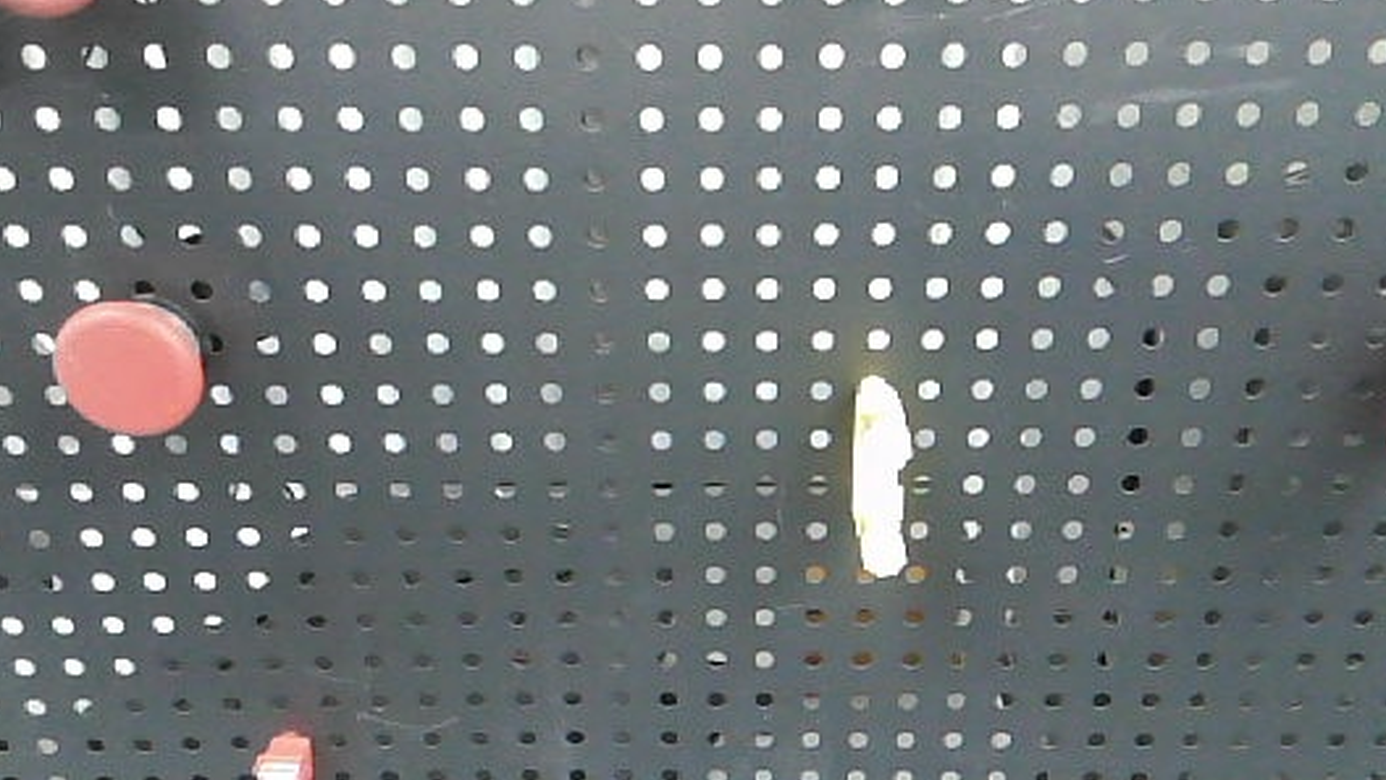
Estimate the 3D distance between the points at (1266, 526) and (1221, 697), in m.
0.063
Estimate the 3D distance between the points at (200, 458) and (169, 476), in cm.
1.3
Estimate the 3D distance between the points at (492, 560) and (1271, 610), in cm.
24.9
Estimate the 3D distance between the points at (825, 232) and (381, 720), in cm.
21.8
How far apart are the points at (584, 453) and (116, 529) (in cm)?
14.7
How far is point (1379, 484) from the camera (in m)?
0.393
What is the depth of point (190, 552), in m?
0.401
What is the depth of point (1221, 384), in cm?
38.0
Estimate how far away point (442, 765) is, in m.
0.438
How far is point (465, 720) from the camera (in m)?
0.430
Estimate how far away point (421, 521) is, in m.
0.394
